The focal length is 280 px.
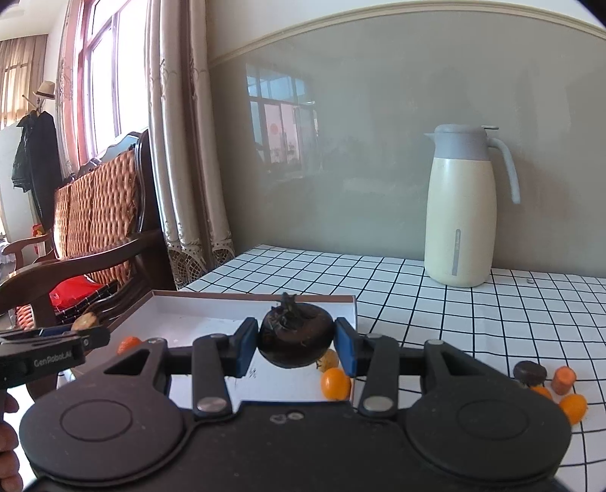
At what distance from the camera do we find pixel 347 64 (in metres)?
0.492

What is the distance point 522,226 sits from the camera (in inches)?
16.65

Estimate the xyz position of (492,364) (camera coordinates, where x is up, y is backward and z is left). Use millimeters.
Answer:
(-124, -253, -225)

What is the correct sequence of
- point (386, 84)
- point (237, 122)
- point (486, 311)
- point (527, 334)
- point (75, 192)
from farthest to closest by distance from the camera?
point (75, 192) → point (237, 122) → point (386, 84) → point (486, 311) → point (527, 334)

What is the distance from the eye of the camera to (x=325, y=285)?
1.621ft

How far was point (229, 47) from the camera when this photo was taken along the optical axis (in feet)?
1.989

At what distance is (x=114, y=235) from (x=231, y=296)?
70.0 cm

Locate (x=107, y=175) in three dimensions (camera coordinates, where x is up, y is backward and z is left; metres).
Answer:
(0.315, -0.873, 0.728)

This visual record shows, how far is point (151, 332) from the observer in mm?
383

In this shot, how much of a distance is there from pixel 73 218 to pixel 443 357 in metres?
1.680

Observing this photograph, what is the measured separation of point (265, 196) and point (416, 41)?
51.9 cm

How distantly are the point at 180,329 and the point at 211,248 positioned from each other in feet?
1.252

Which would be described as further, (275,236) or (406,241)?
(275,236)

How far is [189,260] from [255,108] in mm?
430

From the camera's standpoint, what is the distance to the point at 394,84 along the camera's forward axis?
0.462 metres

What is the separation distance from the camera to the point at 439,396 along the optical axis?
55 mm

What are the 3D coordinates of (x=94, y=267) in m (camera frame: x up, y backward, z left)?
(-0.026, -0.589, 0.521)

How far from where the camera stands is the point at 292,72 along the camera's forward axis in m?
0.555

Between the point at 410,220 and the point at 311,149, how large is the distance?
0.881ft

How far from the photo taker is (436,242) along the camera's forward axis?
42.9 cm

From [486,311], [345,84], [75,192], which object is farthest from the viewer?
[75,192]

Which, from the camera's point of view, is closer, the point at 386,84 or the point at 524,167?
the point at 524,167
